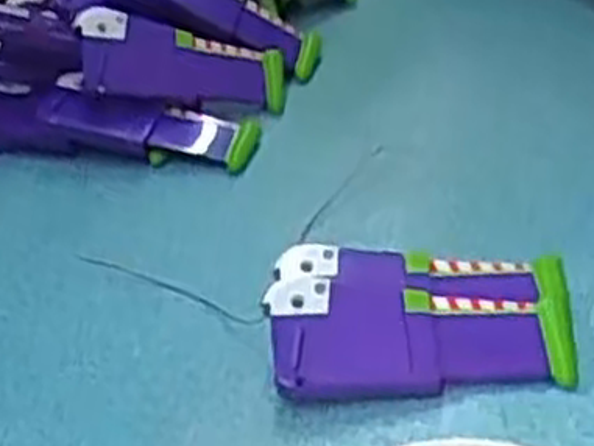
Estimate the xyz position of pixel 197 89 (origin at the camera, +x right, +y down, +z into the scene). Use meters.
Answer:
(-0.056, -0.075, 0.624)

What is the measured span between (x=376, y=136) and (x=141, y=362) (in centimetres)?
19.1

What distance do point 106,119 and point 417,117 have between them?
0.547 feet

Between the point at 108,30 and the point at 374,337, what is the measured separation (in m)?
0.264

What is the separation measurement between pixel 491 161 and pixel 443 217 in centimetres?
4.6

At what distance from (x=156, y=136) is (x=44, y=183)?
0.217ft

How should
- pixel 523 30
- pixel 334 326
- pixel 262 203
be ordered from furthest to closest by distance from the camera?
pixel 523 30 > pixel 262 203 > pixel 334 326

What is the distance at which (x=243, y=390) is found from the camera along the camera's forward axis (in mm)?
455

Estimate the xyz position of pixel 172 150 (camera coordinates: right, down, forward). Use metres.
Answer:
(-0.067, -0.039, 0.599)

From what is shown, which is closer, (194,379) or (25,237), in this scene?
(194,379)

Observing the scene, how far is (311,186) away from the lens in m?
0.576

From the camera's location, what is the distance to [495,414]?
43.5 centimetres

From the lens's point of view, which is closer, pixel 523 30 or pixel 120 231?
pixel 120 231

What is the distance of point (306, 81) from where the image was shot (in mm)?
660

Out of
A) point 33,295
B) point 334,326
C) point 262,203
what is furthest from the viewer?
point 262,203

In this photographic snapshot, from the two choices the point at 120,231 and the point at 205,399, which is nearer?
the point at 205,399

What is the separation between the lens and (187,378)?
1.539ft

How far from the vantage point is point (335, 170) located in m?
0.578

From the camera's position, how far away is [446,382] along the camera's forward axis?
44.4 cm

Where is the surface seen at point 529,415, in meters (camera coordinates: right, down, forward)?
(0.088, 0.073, 0.434)

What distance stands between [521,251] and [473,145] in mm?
81

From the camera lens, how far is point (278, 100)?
0.642 metres

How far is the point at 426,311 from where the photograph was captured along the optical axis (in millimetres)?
456
